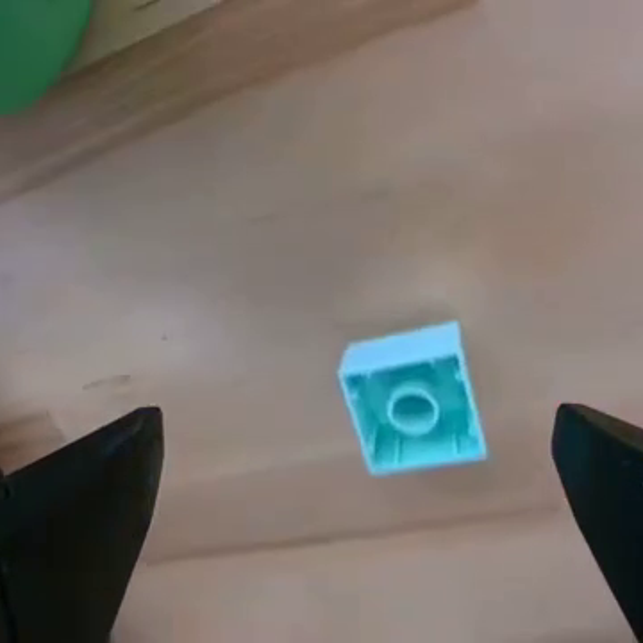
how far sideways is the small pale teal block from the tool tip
0.015m to the right
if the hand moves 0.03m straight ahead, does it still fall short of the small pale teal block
yes
